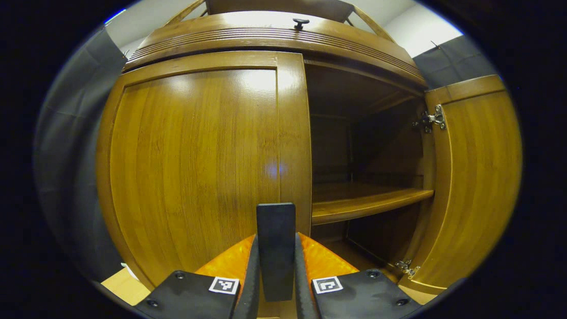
depth check: the spot at (x=241, y=83) beyond the spot at (x=401, y=176)?
A) No
B) Yes
A
Give the depth of the spot at (x=203, y=255) relative to the camera.
A) 6.8 cm
B) 14.1 cm
C) 60.1 cm
D) 29.1 cm
B
Checking: how far is the spot at (x=203, y=255) from the spot at (x=298, y=212)?
A) 7.3 cm
B) 4.3 cm
C) 21.7 cm
D) 12.6 cm
D
